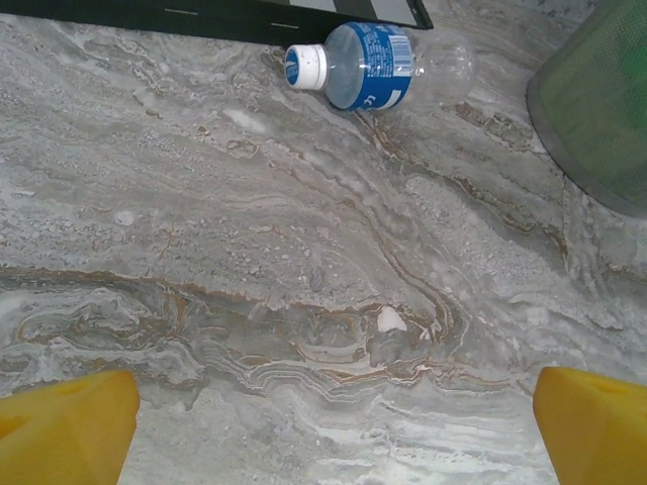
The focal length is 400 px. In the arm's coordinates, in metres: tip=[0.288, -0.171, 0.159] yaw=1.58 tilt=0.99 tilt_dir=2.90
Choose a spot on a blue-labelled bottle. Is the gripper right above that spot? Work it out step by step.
Blue-labelled bottle: pixel (369, 66)
Where the gripper would land: (239, 428)
Offset right in the picture: about 0.057 m
Offset up in the picture: about 0.234 m
Picture right, in the arm's axes = (cos(yaw), sin(yaw)) = (cos(1.58), sin(1.58)) = (-0.009, 1.000)
Picture up, in the arm's axes = (-sin(yaw), cos(yaw)) = (-1.000, -0.009)
Move = offset right * picture right + offset up * picture up = 0.057 * (-0.009, 1.000) + 0.234 * (-1.000, -0.009) = (-0.235, 0.055) m
New position = tip + move = (0.288, -0.171) + (-0.235, 0.055) = (0.053, -0.116) m
Distance to move = sqrt((-0.235)^2 + 0.055^2) = 0.241 m
Lined up (within 0.02 m)? 0.241 >= 0.02, so no
